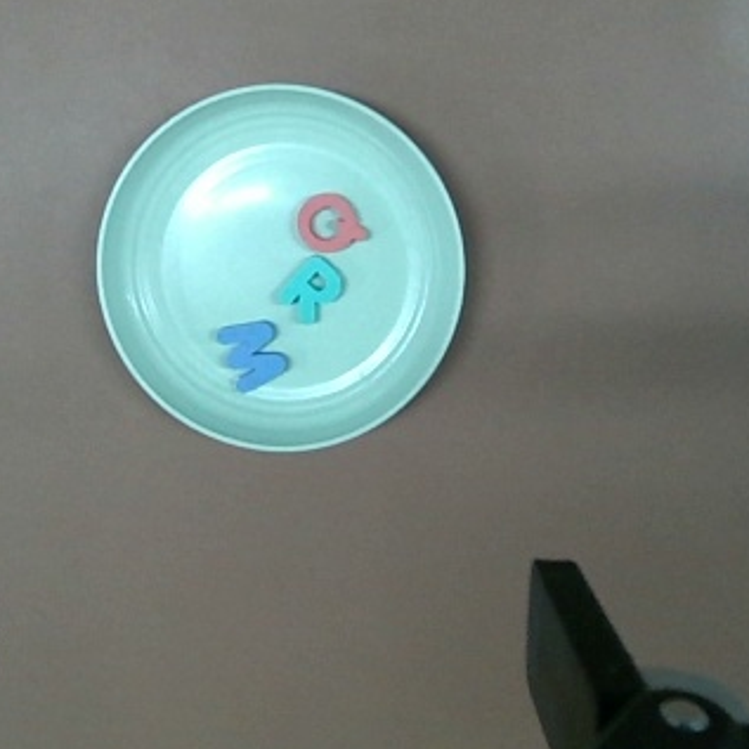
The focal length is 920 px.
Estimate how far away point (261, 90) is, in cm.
48.7
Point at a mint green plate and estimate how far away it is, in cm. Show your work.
Position in the image: (204, 246)
Edges: (98, 268), (464, 268)
Size in the image = 464 - 98 = 366 px
Real size ~ 20.0 cm
Depth = focal length * real size / size in the image = 920 * 20.0 / 366 = 50.3 cm
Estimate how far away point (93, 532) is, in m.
0.55
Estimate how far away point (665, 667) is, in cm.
52.7
